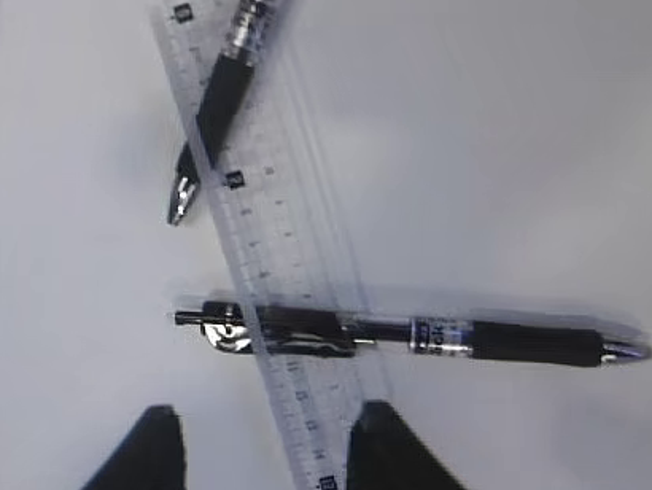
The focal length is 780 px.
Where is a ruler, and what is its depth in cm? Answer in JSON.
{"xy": [271, 204], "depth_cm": 24.5}
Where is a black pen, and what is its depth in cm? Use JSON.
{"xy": [291, 331], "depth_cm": 24.3}
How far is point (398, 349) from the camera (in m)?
0.252
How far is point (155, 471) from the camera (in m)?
0.093
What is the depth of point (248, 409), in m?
0.260
